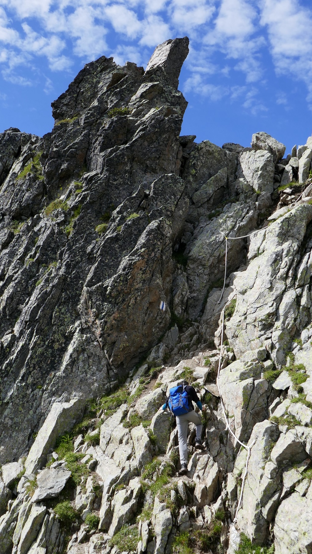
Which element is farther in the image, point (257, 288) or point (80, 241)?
point (80, 241)

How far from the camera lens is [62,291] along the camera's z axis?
22545 mm

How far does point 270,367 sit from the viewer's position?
49.8 ft

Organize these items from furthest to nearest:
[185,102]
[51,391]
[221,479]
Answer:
[185,102] > [51,391] > [221,479]

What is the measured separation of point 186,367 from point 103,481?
641cm

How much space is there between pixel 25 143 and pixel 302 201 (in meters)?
27.7

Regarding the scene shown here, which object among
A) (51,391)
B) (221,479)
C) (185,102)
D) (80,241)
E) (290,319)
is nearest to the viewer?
(221,479)

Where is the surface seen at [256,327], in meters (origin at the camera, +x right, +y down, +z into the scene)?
(4.61, 2.37, 17.19)

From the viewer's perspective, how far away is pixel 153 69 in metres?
34.9

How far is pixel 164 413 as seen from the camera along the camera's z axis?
604 inches

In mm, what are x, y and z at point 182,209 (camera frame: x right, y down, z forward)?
(1717, -4388, 25579)

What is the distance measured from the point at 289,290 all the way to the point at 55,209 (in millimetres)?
17264

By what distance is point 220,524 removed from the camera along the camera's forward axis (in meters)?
11.6

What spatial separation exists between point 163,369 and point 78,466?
6.22 metres

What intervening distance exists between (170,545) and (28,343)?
13.5m

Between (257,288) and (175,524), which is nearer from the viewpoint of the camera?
(175,524)

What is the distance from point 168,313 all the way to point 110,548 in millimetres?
12375

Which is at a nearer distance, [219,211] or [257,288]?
[257,288]

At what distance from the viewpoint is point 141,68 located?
36302 mm

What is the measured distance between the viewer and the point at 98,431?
1704 cm

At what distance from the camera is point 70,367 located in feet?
65.9

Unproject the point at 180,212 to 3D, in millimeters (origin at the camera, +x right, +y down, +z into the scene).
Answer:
(1584, -4157, 25377)

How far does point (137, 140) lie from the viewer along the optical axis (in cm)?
2836
